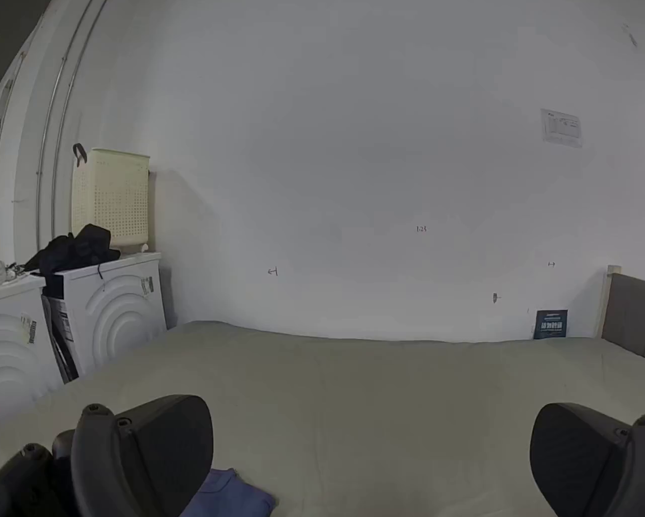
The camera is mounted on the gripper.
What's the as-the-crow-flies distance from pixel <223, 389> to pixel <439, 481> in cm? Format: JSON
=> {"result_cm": 61.1}
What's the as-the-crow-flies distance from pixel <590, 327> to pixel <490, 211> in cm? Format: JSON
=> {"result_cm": 79.1}
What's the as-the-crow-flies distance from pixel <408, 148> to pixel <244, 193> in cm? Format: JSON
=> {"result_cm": 74.0}
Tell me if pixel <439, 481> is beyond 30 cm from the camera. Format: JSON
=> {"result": true}
